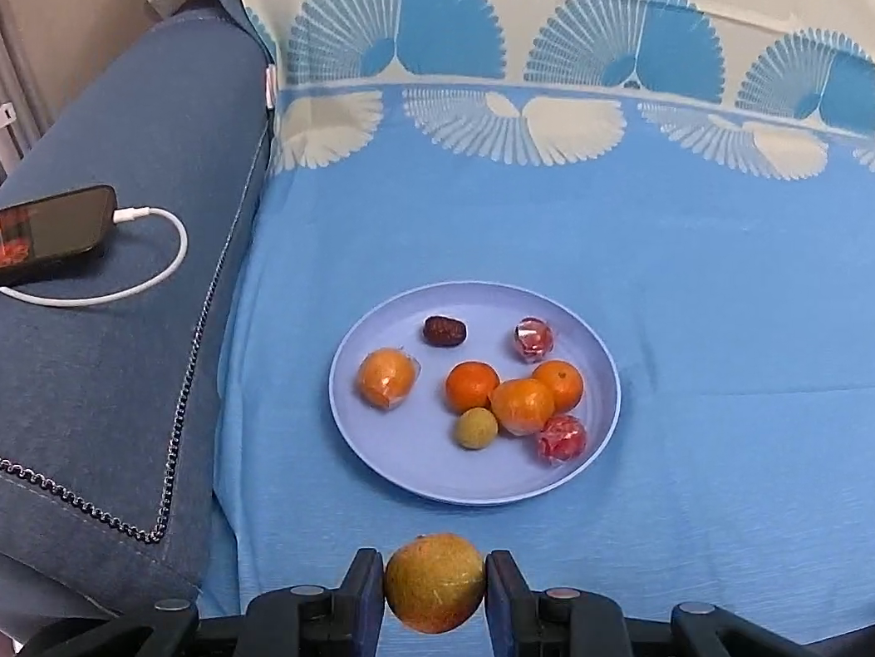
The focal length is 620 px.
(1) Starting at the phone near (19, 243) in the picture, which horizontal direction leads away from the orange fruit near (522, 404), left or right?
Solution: left
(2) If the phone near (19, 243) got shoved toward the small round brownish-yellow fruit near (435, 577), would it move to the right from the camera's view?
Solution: yes
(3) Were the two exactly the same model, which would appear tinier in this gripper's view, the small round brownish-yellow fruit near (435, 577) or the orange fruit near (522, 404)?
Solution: the orange fruit
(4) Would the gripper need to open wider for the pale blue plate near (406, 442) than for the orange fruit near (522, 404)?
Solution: yes
